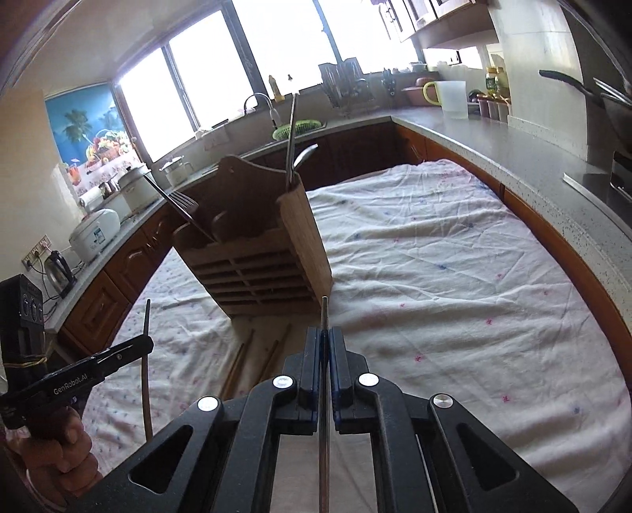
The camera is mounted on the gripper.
Query: What is the depth value of the point at (x=230, y=343)? [mm]
Result: 253 millimeters
Query: What is the depth value of the point at (x=335, y=178)? [mm]
Result: 1218 millimeters
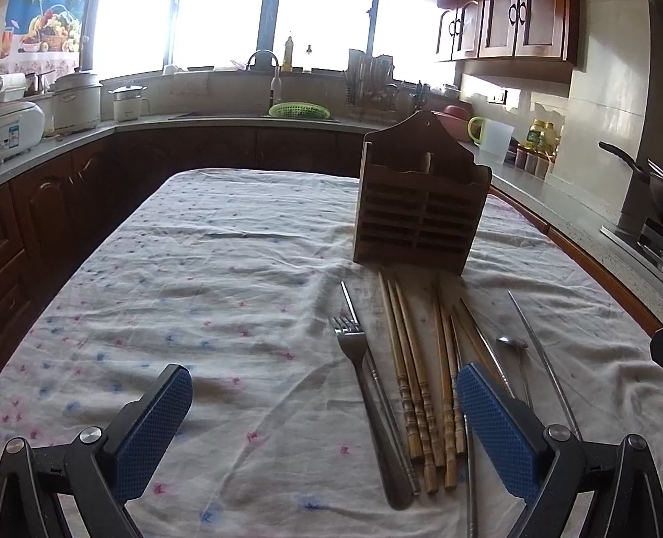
Query: What is the depth value of the point at (x=446, y=428)? [mm]
Result: 209 millimeters
Query: What is the depth value of the point at (x=249, y=373)? [mm]
Result: 246 millimeters
